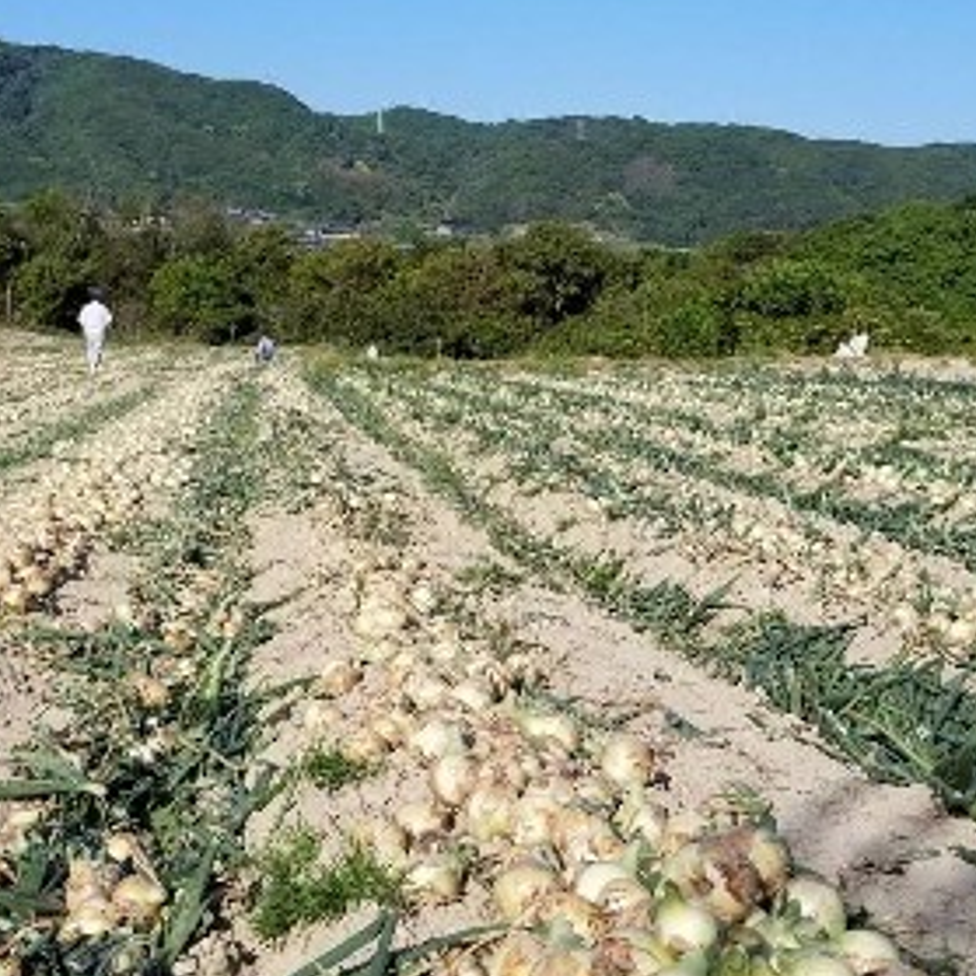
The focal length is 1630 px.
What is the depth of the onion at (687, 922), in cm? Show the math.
Edges: (654, 927), (720, 927)
Real size ≈ 11.1 cm
Size in the image = 720 - 654 = 66 px
Distance from the camera = focal length * real size / size in the image = 1630 * 11.1 / 66 = 274.1 cm
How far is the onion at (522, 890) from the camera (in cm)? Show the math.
Edges: (493, 887), (559, 887)
Real size ≈ 12.6 cm
Size in the image = 559 - 493 = 66 px
Distance from the camera = focal length * real size / size in the image = 1630 * 12.6 / 66 = 311.2 cm
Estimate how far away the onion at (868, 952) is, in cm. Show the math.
Edges: (836, 952), (901, 952)
Real size ≈ 10.4 cm
Size in the image = 901 - 836 = 65 px
Distance from the camera = focal length * real size / size in the image = 1630 * 10.4 / 65 = 260.8 cm
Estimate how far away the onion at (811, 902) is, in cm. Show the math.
Edges: (783, 906), (845, 906)
Real size ≈ 10.8 cm
Size in the image = 845 - 783 = 62 px
Distance from the camera = focal length * real size / size in the image = 1630 * 10.8 / 62 = 283.9 cm
